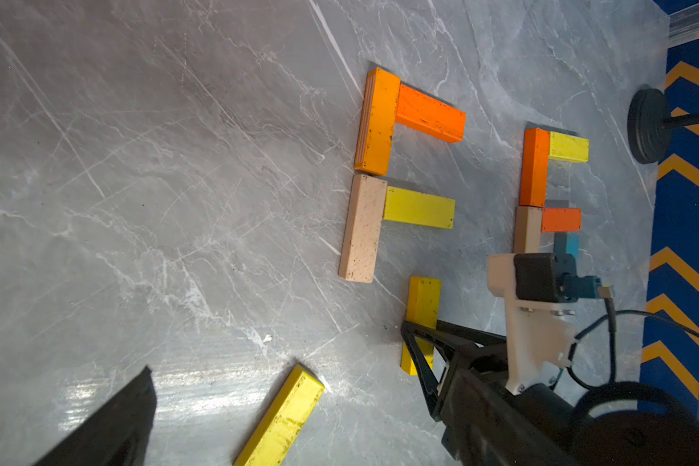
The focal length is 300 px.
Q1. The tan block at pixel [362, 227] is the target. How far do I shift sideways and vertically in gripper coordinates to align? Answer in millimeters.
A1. right 50 millimeters / down 37 millimeters

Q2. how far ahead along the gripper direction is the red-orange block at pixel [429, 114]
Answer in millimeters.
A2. roughly 243 millimeters

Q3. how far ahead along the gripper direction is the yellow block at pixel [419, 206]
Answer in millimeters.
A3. roughly 202 millimeters

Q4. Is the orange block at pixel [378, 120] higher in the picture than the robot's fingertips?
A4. yes

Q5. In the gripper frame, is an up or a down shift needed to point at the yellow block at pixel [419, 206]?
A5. down

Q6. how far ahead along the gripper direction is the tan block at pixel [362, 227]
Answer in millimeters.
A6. roughly 171 millimeters

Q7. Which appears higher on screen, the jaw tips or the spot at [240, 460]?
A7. the jaw tips

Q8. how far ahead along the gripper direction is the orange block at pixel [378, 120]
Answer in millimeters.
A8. roughly 215 millimeters

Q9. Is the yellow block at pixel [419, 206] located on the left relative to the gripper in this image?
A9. no

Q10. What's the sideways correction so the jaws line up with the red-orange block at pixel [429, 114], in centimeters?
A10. right 12.2 centimeters

